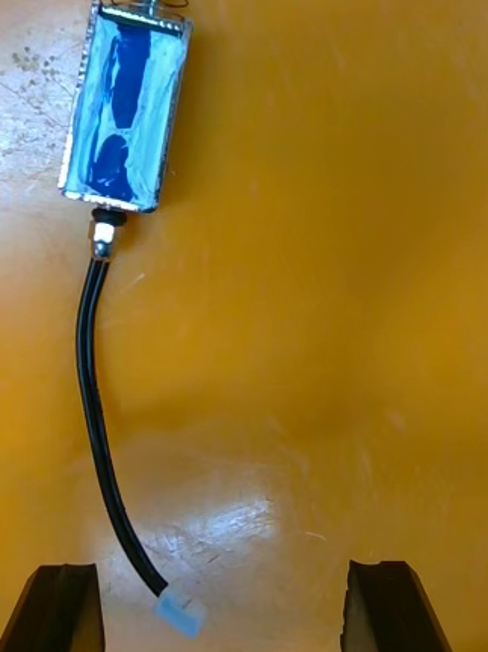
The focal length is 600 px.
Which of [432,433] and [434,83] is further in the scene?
[432,433]

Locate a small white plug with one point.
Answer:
[180, 619]

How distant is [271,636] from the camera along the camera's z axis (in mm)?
142

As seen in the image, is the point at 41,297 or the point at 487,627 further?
the point at 487,627

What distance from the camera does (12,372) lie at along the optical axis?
0.115 m

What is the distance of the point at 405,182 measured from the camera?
0.110m

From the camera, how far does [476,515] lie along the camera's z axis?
0.446 ft

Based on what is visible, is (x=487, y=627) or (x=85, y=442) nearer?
(x=85, y=442)

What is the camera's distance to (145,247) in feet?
0.360

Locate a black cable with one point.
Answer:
(97, 437)

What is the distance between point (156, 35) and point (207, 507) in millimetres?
93

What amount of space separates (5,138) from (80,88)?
0.022 m

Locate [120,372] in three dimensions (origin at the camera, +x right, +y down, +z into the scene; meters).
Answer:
(-0.024, 0.009, 0.117)

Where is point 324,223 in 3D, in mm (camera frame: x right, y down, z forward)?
(15, -19, 111)

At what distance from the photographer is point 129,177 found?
9.1 centimetres

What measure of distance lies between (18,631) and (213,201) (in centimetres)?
7.5

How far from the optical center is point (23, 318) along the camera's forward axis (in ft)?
0.368

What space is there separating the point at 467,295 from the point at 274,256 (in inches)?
1.56

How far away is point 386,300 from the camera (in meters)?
0.117
